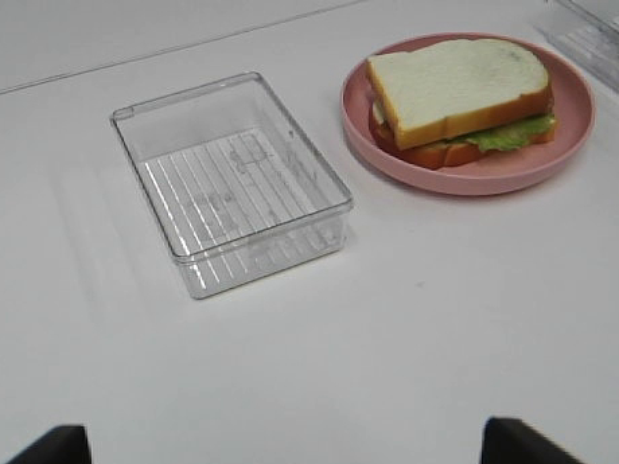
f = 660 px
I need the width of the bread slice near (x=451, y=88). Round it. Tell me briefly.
Just about 13 centimetres.
